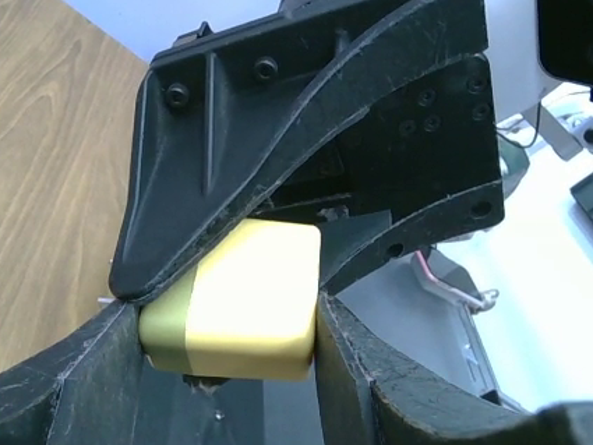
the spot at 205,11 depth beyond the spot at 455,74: 512 mm
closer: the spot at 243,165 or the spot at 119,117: the spot at 243,165
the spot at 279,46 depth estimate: 158 mm
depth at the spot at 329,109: 147 mm
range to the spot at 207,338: 132 mm
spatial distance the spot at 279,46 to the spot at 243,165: 39 mm
